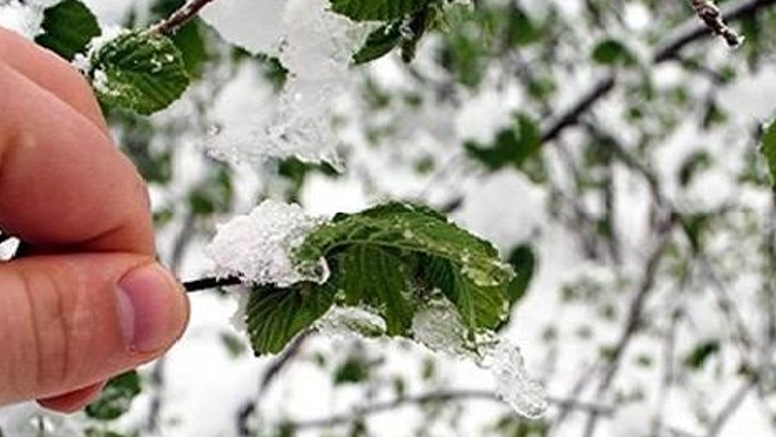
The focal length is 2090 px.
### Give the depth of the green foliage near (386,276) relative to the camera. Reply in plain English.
It's roughly 423 mm from the lens.

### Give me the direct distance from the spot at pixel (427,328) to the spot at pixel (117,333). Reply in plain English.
I'd say 83 mm.

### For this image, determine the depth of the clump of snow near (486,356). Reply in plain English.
Somewhere near 424 mm.

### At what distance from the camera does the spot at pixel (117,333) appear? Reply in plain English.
365 mm.

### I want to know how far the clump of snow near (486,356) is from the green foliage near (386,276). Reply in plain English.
Roughly 26 mm in a straight line.

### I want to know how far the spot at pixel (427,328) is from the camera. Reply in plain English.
Around 427 mm.

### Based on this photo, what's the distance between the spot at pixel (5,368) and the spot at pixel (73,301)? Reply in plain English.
Straight line: 18 mm.

